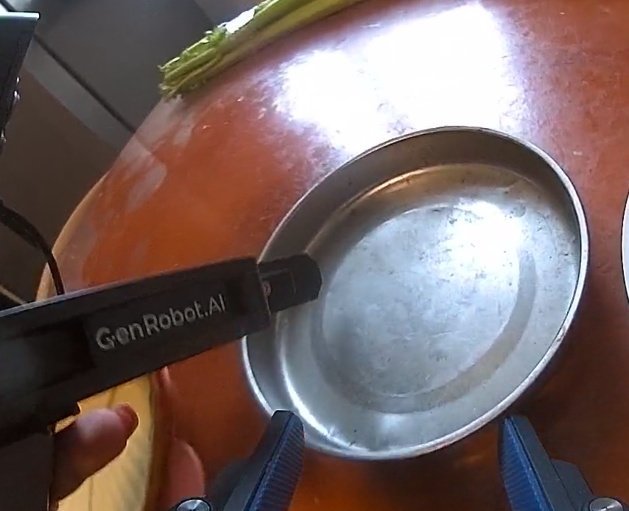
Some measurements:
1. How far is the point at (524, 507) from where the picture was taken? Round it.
8 cm.
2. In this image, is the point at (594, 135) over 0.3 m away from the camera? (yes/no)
No.
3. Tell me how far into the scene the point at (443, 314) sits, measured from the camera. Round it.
16 cm.
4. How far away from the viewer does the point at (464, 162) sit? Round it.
18 cm.
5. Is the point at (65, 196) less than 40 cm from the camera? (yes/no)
No.
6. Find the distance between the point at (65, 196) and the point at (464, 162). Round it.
101 cm.
